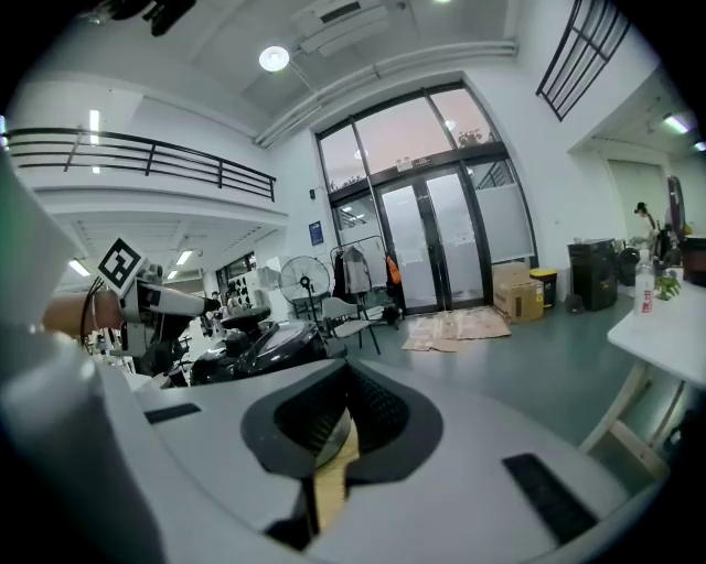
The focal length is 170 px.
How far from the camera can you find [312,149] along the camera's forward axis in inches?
120.50

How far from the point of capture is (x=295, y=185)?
3332 mm

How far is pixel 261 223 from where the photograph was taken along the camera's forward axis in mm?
2978

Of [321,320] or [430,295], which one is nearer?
[430,295]

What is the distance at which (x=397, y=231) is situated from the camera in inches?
114.73

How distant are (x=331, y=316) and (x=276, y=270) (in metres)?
2.10

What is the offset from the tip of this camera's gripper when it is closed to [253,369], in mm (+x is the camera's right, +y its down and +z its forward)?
(-114, 61, 68)

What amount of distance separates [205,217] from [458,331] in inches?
158.89

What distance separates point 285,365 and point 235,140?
4.75 m

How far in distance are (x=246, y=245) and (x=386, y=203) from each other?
382.2 cm

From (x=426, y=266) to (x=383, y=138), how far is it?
2.71 m

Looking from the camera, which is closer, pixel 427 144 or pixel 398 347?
pixel 398 347

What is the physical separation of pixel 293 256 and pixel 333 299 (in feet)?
6.27

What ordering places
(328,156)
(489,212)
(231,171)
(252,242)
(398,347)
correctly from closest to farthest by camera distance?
(398,347), (489,212), (231,171), (328,156), (252,242)

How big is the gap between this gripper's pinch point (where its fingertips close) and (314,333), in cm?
18.6

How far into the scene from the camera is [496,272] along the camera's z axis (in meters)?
2.06

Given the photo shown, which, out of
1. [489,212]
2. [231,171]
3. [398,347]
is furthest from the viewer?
[231,171]

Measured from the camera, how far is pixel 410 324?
258.2 cm

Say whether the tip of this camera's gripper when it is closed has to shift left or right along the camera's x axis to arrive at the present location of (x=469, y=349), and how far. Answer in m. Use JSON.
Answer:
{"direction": "right", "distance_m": 1.270}

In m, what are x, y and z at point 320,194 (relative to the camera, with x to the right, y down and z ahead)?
(-0.604, -1.674, 3.105)

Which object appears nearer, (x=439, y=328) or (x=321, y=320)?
(x=439, y=328)

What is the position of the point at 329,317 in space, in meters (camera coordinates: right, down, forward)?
(-0.239, 0.447, 1.820)

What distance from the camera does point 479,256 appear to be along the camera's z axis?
7.812 ft

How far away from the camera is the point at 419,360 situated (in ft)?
5.18

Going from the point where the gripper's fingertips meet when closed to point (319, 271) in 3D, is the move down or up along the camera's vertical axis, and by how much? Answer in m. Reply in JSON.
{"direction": "up", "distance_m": 0.158}

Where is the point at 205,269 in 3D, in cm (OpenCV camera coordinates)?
(-534.4, -31.5, 500.8)

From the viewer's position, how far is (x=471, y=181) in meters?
2.25
